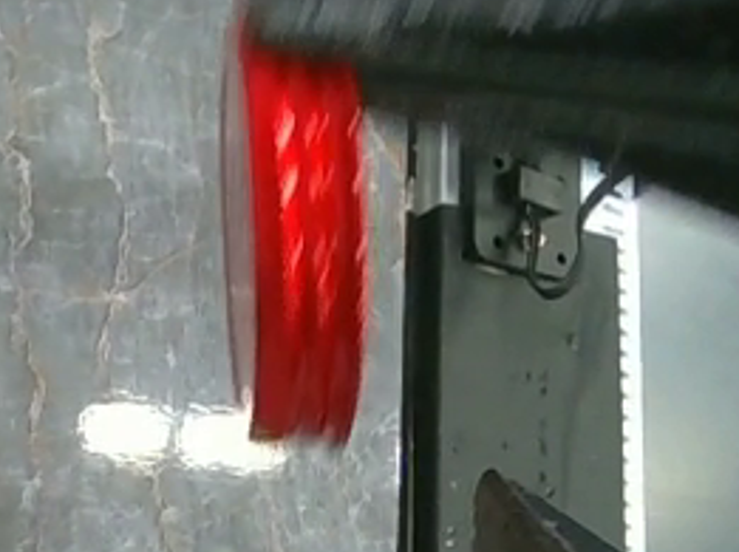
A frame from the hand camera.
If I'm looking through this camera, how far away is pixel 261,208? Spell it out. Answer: Fourteen centimetres
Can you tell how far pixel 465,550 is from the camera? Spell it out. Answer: Fifty centimetres
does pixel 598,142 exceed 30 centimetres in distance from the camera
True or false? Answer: False
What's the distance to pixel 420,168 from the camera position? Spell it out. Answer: Fifty-four centimetres
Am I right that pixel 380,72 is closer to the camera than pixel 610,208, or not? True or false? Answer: True
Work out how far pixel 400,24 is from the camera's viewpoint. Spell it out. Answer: Thirteen centimetres
